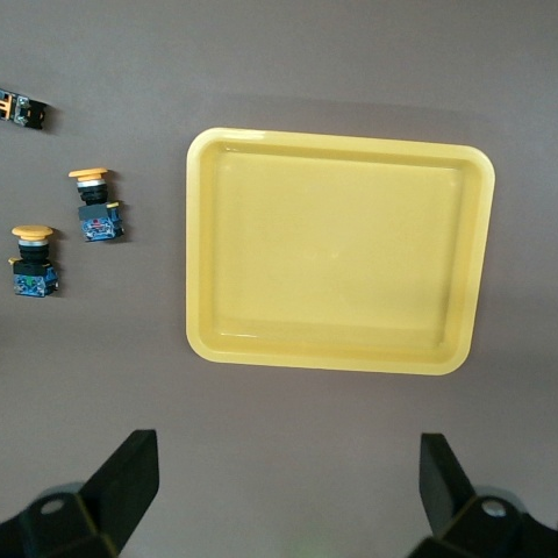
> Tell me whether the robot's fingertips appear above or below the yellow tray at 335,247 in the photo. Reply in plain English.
In the photo, the robot's fingertips are below the yellow tray at 335,247.
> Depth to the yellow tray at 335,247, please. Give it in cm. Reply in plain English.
About 52.8 centimetres.
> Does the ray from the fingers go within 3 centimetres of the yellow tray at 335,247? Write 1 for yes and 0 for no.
0
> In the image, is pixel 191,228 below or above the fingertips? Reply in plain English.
Pixel 191,228 appears above the fingertips in the image.
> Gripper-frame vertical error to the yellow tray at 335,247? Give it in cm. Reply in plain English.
Shift 5.6 centimetres up.
